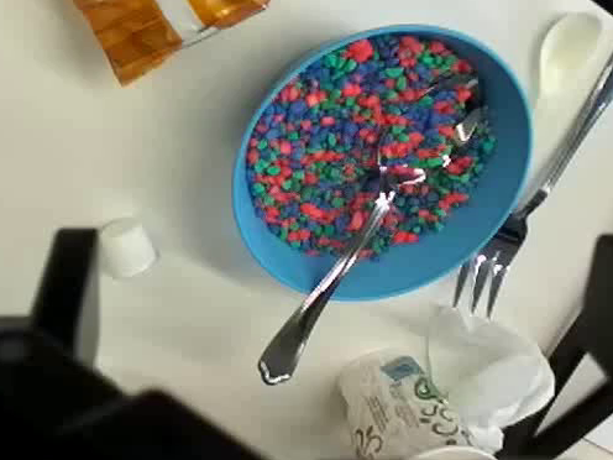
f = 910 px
Q: dist pixel (423, 231) to pixel (83, 64) (millimeters)? No need to be exact.
A: 232mm.
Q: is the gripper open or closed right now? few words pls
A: Open, jaws apart
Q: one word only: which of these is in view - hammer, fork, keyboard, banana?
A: Fork
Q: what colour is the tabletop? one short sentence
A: The tabletop is white.
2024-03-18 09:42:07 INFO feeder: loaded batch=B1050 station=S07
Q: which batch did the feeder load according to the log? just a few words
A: Batch B1050
